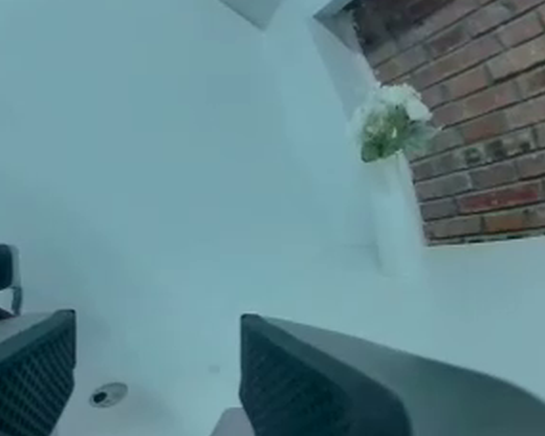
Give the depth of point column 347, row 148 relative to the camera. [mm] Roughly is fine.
~748 mm.
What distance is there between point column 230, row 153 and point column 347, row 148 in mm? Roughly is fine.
~296 mm.
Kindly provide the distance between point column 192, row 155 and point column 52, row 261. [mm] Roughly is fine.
~363 mm.
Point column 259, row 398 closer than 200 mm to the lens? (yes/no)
Yes.
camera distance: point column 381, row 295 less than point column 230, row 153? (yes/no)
Yes.
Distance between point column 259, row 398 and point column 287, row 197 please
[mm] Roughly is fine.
~689 mm.
